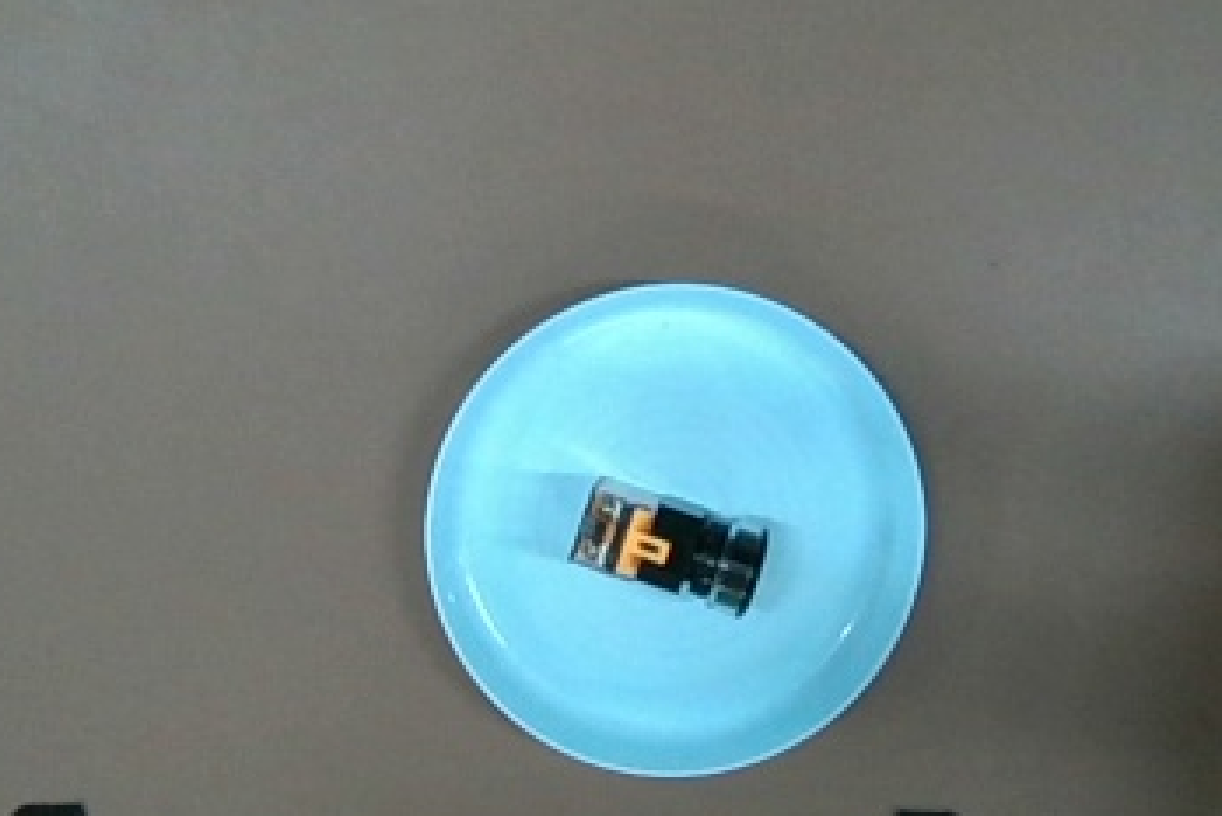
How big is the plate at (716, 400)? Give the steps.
Real span ≈ 18.7 cm
Edge pixels: (425, 530), (926, 530)
Span in pixels = 926 - 425 = 501 px
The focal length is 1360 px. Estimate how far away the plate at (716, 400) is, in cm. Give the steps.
Depth = focal length · real span / span in pixels = 1360 · 18.7 / 501 = 50.8 cm
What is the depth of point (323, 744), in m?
0.52
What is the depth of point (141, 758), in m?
0.52
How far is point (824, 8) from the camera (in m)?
0.51
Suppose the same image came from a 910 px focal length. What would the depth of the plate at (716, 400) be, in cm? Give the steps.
Depth = focal length · real span / span in pixels = 910 · 18.7 / 501 = 34.0 cm
